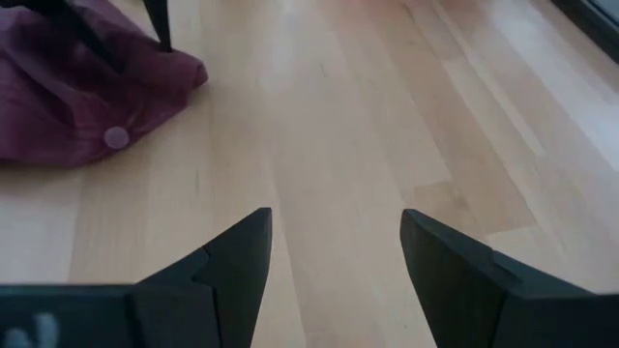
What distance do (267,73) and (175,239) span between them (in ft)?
0.57

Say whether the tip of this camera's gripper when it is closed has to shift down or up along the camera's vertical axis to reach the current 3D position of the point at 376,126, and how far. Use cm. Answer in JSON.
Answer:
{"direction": "up", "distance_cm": 6.1}

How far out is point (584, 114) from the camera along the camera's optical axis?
0.963 ft

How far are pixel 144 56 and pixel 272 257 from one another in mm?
188

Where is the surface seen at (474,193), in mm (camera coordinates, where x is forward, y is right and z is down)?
(246, 130, 15)

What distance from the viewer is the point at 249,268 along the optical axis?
79 mm

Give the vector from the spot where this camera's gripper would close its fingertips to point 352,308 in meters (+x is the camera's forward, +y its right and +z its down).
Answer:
(0.090, 0.017, 0.066)

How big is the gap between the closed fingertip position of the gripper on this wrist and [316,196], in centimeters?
13.0

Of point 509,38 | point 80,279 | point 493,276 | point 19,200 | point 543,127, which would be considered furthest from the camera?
point 509,38

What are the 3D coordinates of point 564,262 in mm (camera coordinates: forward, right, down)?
(220, 181, 62)

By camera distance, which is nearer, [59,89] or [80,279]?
[80,279]

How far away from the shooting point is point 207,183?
0.788 ft

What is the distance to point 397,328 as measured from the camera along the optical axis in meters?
0.19

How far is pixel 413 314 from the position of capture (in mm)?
199

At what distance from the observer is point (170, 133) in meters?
0.26

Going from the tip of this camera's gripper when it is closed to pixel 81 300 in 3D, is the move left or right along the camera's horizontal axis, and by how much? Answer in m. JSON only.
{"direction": "left", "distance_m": 0.036}

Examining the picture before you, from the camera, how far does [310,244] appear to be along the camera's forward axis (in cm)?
22.0

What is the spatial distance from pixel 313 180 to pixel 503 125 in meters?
0.18

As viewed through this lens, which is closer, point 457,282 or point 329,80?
point 457,282

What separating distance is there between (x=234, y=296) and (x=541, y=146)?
30.4cm

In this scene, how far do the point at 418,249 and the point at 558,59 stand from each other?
366mm

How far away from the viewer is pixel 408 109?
28.8 centimetres

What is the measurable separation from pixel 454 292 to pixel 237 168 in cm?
19.8

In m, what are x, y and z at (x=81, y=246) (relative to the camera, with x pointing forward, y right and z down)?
(0.211, -0.154, 0.048)

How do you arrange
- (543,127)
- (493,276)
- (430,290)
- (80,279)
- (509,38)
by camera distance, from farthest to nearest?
1. (509,38)
2. (543,127)
3. (80,279)
4. (430,290)
5. (493,276)

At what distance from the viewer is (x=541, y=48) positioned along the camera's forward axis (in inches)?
13.39
